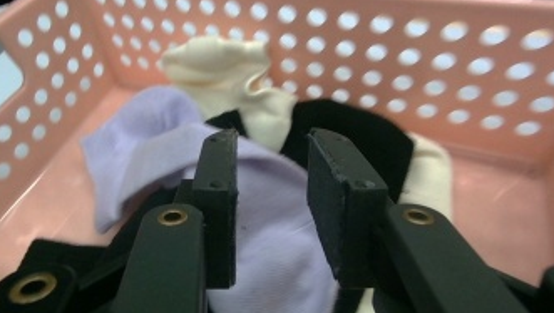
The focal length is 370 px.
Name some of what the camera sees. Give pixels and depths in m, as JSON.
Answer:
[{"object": "lilac sock", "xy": [260, 218], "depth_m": 0.136}]

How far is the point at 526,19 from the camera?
148 mm

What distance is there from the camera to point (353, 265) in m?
0.08

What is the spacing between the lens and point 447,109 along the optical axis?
7.43 inches

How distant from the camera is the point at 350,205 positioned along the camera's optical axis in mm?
79

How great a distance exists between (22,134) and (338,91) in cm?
18.0

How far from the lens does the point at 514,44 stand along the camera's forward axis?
15.6cm

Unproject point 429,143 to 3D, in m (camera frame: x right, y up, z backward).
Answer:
(0.075, 0.007, -0.187)

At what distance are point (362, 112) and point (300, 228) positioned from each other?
0.270ft

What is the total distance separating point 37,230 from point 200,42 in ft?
0.44

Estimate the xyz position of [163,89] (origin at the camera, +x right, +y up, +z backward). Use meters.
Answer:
(-0.064, 0.037, -0.197)

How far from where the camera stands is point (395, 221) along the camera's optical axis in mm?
72

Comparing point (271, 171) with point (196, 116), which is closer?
point (271, 171)

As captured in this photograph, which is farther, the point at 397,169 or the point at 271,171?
the point at 397,169

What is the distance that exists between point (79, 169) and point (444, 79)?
0.671 ft

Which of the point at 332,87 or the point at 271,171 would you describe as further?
the point at 332,87

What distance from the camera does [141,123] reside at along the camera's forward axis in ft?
0.66

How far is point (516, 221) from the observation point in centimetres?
17.8
